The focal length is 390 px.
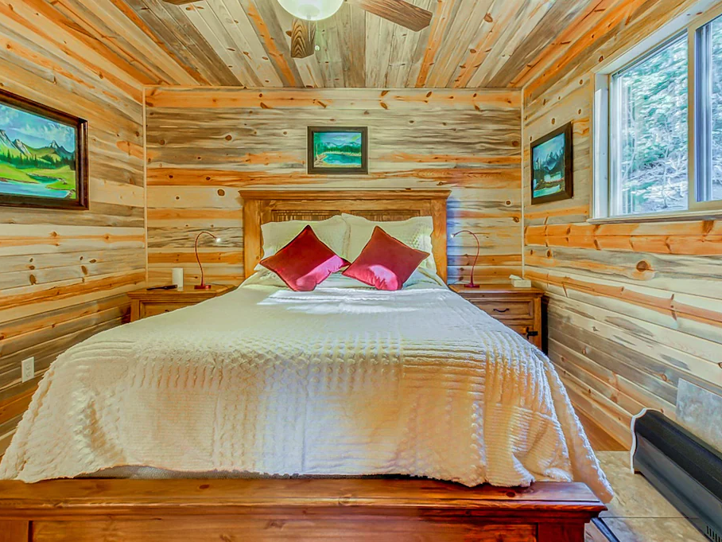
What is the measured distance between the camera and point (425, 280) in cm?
276

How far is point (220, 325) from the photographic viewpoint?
1476 mm

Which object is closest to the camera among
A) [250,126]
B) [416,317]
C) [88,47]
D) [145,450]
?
[145,450]

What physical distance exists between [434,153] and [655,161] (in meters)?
1.72

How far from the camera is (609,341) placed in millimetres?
2402

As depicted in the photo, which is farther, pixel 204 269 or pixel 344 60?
pixel 204 269

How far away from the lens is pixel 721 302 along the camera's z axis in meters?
1.65

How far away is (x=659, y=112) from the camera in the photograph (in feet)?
7.08

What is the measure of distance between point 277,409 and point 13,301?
1933 mm

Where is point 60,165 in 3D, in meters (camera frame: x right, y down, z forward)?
(-1.92, -0.67, 2.44)

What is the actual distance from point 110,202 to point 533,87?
3555mm

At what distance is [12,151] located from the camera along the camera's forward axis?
2084mm

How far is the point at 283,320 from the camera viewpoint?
1589 mm

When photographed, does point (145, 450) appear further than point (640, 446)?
No

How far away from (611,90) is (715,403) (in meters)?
1.87

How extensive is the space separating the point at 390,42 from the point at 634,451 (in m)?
2.78

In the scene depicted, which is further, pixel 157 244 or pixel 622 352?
pixel 157 244

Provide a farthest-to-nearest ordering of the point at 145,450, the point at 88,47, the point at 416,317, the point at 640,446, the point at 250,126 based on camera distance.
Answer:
the point at 250,126 > the point at 88,47 > the point at 640,446 > the point at 416,317 > the point at 145,450

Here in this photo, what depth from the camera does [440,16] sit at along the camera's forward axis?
7.82 feet

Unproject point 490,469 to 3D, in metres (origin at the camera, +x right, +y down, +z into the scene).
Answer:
(0.38, 0.59, 1.19)

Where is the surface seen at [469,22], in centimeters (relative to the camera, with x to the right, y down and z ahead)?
(67, -154, 247)

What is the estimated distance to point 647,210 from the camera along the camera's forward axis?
2.24 meters

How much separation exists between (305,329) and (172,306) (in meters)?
2.03
